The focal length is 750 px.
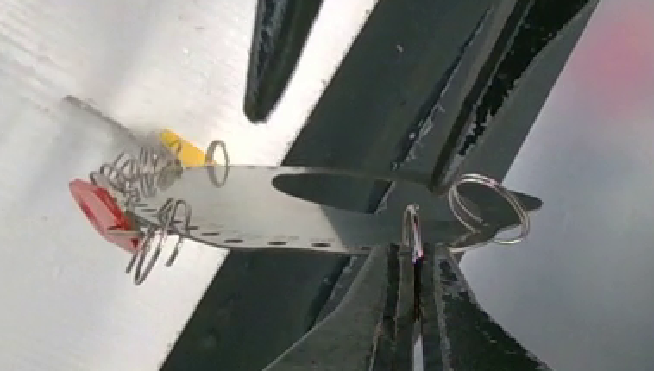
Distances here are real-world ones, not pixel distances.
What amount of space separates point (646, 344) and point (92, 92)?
1.308 feet

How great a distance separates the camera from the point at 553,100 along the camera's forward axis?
456 mm

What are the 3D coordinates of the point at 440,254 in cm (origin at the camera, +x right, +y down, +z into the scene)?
(2.1, 1.2, 13.3)

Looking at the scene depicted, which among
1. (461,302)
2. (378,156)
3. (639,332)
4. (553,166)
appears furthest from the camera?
(639,332)

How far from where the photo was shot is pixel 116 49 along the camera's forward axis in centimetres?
34.8

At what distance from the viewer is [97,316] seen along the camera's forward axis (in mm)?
357

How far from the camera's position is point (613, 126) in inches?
18.89

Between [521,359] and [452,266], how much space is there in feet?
0.137

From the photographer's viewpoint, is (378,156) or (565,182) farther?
(565,182)

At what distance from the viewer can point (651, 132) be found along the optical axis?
495 mm

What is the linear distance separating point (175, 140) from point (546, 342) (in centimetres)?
26.7

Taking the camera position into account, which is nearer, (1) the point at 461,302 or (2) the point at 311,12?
(1) the point at 461,302

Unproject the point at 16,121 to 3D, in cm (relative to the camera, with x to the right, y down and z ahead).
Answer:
(-13.0, -2.7, 33.6)

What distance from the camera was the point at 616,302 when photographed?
0.494 m

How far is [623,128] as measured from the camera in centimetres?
48.4

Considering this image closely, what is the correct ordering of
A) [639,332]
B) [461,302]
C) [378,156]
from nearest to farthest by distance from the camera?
[461,302]
[378,156]
[639,332]

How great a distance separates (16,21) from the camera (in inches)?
13.04

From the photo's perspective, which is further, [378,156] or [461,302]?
[378,156]

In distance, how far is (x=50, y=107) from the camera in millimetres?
341

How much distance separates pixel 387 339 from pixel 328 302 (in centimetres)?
30.4

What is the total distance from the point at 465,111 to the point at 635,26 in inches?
15.33

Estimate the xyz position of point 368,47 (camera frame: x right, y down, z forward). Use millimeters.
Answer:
(23, -74, 400)

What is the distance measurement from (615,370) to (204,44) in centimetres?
34.9
